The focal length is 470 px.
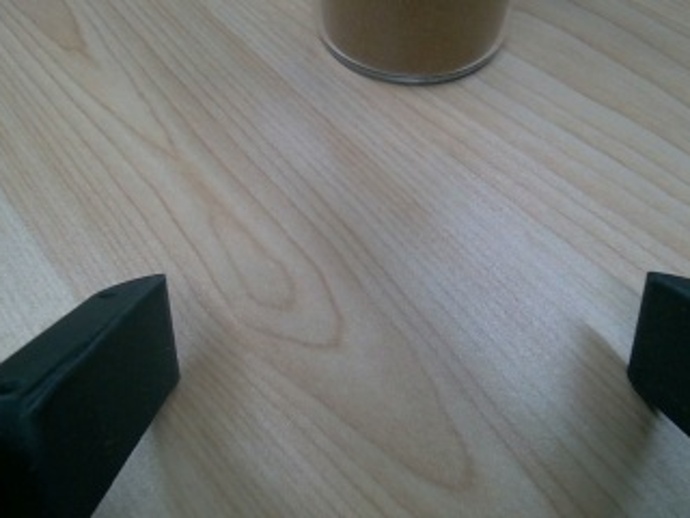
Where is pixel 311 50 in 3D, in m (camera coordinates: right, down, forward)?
(-0.010, -0.062, 0.139)

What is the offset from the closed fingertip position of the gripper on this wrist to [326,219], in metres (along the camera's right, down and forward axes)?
(-0.016, -0.018, 0.000)

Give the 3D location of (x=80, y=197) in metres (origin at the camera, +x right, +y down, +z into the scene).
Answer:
(-0.065, -0.015, 0.116)

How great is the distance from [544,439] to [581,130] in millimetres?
82

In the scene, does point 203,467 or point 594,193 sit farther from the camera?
point 594,193

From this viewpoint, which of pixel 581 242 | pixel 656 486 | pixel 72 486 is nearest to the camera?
pixel 72 486

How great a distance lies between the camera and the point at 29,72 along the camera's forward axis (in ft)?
0.444

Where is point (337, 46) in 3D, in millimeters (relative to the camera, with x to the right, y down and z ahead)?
(-2, -61, 134)

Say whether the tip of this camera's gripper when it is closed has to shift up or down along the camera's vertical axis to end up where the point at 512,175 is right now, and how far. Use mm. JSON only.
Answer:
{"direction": "up", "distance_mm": 30}

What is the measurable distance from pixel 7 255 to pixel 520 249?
0.119 m

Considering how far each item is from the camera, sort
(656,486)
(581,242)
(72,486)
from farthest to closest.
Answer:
(581,242), (656,486), (72,486)

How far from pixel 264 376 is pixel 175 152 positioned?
0.209ft

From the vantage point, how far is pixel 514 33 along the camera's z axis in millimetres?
142

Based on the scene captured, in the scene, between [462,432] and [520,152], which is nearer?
[462,432]

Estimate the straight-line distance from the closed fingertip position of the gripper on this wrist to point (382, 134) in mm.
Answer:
43

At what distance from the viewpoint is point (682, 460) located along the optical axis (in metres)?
0.088

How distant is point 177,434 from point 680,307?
9.1 cm

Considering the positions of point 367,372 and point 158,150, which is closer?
point 367,372

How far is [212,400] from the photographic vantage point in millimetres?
94

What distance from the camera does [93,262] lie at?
0.108 metres

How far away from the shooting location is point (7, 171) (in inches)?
4.71

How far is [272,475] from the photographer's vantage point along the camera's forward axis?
0.088m

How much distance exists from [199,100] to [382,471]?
10.5 cm

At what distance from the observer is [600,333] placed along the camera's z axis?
0.099 m

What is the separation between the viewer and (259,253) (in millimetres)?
109

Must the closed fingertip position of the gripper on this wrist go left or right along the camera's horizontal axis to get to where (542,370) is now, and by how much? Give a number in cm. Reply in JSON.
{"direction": "right", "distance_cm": 2.9}
